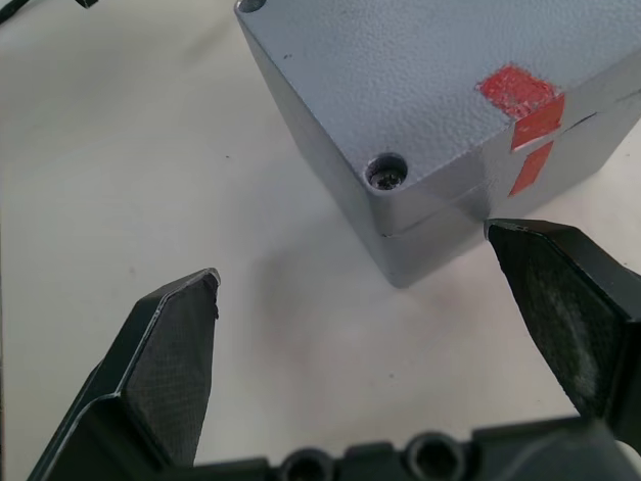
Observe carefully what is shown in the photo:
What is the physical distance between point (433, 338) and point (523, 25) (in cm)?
7.8

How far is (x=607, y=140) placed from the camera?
100mm

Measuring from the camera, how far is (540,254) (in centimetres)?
7.7

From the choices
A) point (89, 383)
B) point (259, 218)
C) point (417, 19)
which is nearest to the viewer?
point (89, 383)

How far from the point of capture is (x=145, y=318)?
0.071m

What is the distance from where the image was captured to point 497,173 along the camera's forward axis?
8.2 cm

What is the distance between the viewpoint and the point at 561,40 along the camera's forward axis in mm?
74

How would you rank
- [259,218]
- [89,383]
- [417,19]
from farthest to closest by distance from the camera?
[259,218], [417,19], [89,383]

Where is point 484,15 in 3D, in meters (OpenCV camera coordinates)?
(0.033, -0.046, 0.080)

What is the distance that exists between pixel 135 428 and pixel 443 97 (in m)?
0.076

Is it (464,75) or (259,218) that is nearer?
(464,75)

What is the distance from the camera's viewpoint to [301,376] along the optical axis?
11.2 cm

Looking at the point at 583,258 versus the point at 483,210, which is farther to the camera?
the point at 483,210

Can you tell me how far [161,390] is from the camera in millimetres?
68

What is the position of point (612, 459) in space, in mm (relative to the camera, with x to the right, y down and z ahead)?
(30, 23, 41)

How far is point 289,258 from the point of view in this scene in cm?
13.0

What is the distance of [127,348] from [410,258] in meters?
0.065

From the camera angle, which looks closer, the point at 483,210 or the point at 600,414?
the point at 600,414

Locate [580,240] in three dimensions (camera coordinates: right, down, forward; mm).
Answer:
(48, 0, 73)

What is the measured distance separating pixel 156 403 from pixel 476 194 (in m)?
0.074

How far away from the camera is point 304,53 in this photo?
85mm

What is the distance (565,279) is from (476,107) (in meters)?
0.034
